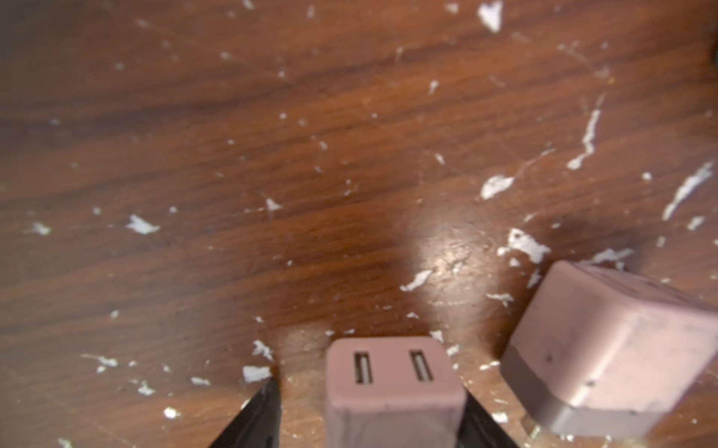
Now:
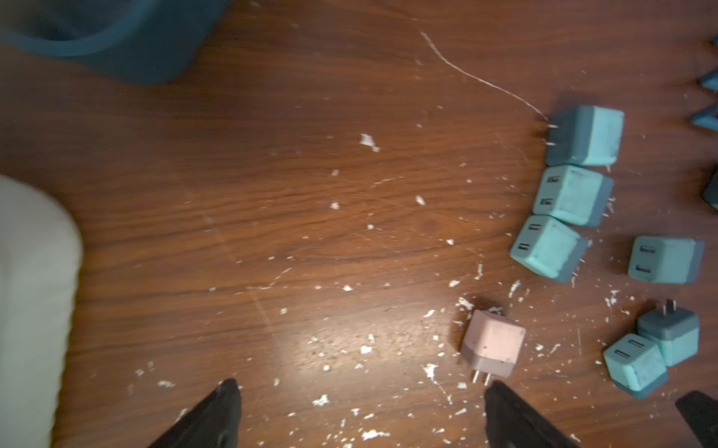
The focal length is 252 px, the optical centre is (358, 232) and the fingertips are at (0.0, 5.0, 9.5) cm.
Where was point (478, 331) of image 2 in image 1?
[568, 329]
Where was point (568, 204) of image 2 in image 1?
out of view
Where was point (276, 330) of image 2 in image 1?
out of view
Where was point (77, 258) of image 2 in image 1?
out of view
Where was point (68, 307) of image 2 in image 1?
out of view
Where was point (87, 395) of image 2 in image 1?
out of view
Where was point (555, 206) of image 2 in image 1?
out of view
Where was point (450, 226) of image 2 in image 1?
out of view
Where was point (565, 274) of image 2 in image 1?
out of view
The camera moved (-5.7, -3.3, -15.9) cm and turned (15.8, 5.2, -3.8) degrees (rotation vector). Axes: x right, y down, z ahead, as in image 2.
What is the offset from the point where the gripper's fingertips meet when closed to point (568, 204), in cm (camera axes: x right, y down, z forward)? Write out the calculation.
Same point in image 1: out of view, so can't triangulate
Estimated depth ≈ 21.0 cm
Right of the camera = (x − centre x) × depth / focal length = (568 − 358) × 21.0 / 252 = 17.5 cm
Down from the camera = (y − centre y) × depth / focal length = (204 − 232) × 21.0 / 252 = -2.3 cm
Offset = (right, down, depth) − fingertips = (17.5, -2.3, 21.0) − (0.0, 5.0, 9.5) = (17.5, -7.3, 11.5) cm
Between the fingers? no
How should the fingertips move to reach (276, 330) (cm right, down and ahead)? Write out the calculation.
Same point in image 1: out of view, so can't triangulate
Estimated depth ≈ 21.1 cm
Right of the camera ≈ -6.9 cm
Down from the camera ≈ 7.7 cm
Offset = (right, down, depth) − fingertips = (-6.9, 7.7, 21.1) − (0.0, 5.0, 9.5) = (-6.9, 2.7, 11.6) cm
Between the fingers? no
